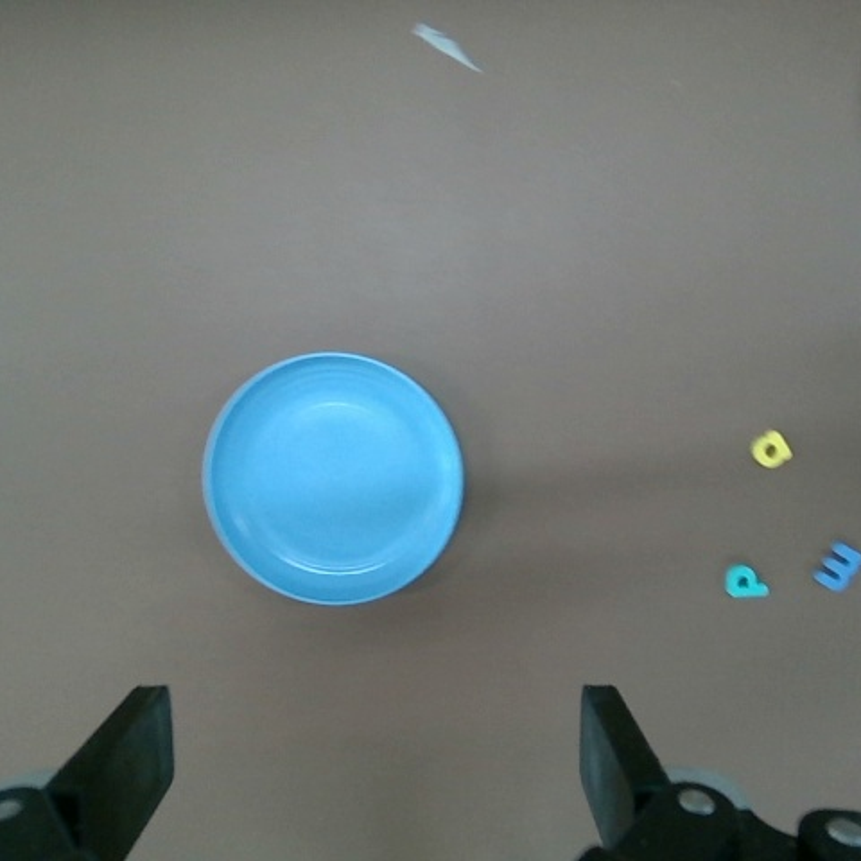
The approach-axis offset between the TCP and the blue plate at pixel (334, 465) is 38.7 centimeters.
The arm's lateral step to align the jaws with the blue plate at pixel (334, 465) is 5.9 centimeters to the left.
